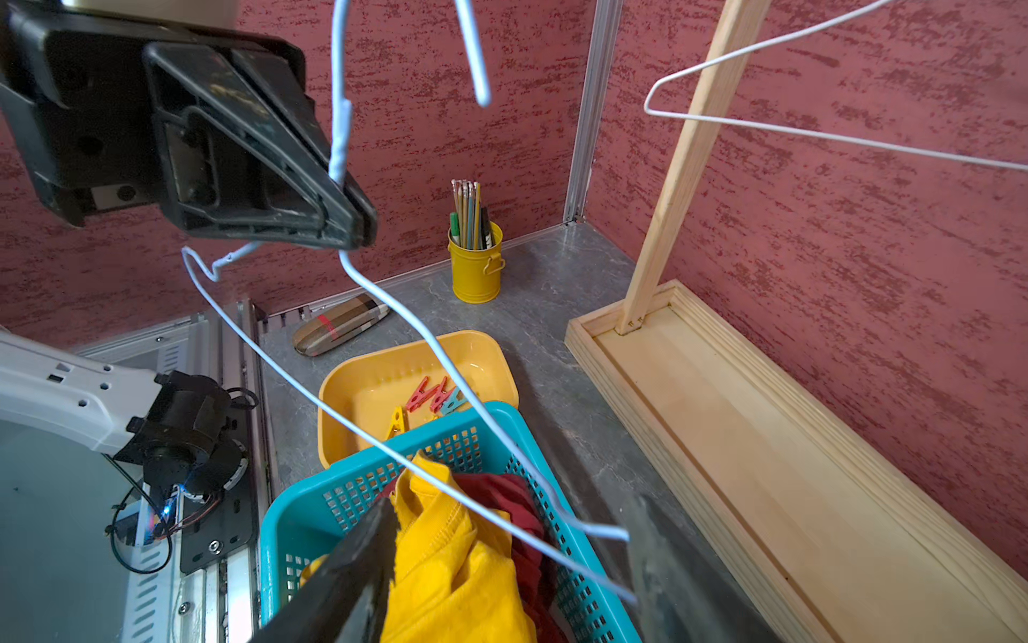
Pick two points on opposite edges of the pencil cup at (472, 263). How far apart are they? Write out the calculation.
Physical size ~ 9.2 cm
Endpoints: (452, 266), (504, 260)
Size in the image = sqrt((504 - 452)**2 + (266 - 260)**2) = 52 px
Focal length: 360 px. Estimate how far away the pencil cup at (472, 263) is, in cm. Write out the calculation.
Depth = focal length * physical size / size in the image = 360 * 9.2 / 52 = 63.7 cm
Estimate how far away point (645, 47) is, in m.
0.62
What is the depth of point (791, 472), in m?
0.48
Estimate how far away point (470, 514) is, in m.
0.28
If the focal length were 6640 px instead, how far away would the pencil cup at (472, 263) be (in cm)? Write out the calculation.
Depth = focal length * physical size / size in the image = 6640 * 9.2 / 52 = 1174.8 cm
